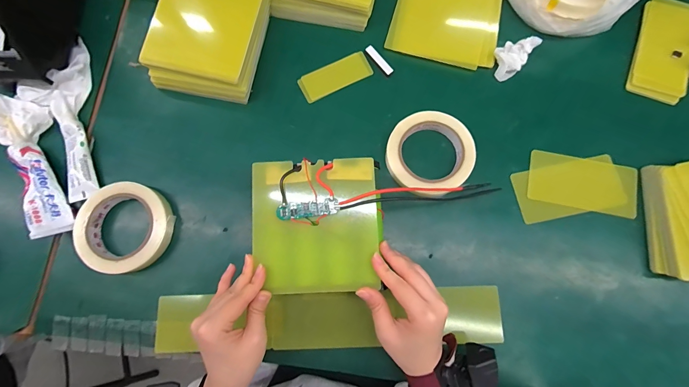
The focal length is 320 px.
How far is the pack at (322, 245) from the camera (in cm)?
34.1
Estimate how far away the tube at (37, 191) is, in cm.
41.3
